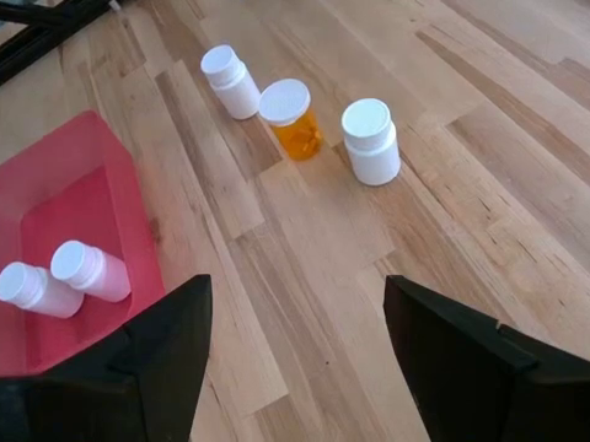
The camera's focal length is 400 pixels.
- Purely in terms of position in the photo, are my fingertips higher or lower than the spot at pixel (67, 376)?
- higher
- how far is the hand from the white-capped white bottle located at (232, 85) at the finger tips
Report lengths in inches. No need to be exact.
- 13 inches
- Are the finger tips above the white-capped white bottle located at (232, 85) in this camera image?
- no
